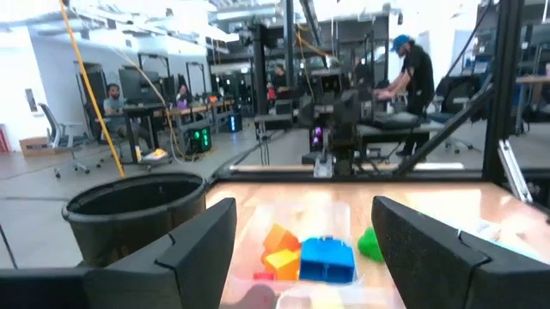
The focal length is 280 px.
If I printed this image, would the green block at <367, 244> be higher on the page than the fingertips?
No.
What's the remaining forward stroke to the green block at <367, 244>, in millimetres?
259 millimetres from the fingertips.
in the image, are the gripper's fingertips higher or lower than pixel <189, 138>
In the image, the gripper's fingertips appear lower than pixel <189, 138>.
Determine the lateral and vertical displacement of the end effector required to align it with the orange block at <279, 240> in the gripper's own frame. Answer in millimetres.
The alignment correction needed for the orange block at <279, 240> in the gripper's own frame is 8 millimetres to the left and 193 millimetres down.
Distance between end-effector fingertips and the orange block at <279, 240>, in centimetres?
30.6 centimetres in a straight line.
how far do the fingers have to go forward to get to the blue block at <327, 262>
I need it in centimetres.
16.2 centimetres or so.
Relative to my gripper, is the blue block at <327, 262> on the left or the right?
Right, judging by the image.
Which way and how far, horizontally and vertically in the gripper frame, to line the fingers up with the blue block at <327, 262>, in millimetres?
The in-plane displacement from the gripper axis to the blue block at <327, 262> amounts to 47 millimetres to the right and 166 millimetres down.
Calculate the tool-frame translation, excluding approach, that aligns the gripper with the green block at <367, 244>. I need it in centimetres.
In the tool frame, pointing the fingers straight at the green block at <367, 244> calls for a shift of 12.7 centimetres to the right and 21.5 centimetres down.
